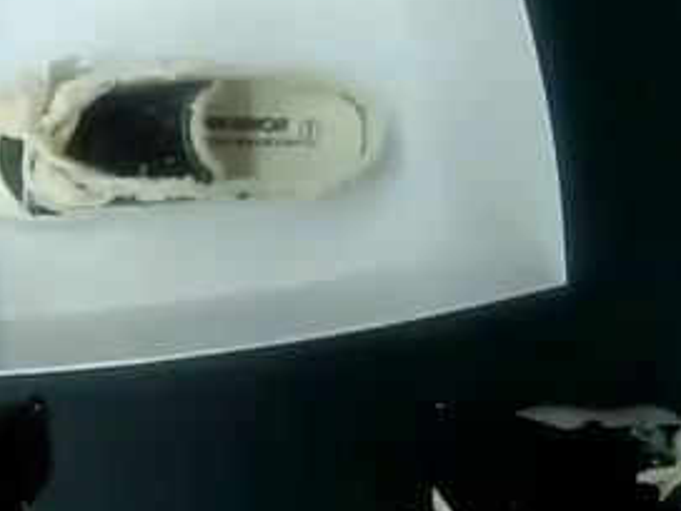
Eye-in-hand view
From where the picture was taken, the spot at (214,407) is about 34.3 centimetres away.
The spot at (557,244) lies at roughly 23.1 centimetres from the camera.
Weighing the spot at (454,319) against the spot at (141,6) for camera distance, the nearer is the spot at (141,6).
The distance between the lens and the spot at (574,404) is 40.8 centimetres.
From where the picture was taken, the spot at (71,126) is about 24.9 centimetres away.
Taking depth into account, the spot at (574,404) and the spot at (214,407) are 29.4 centimetres apart.
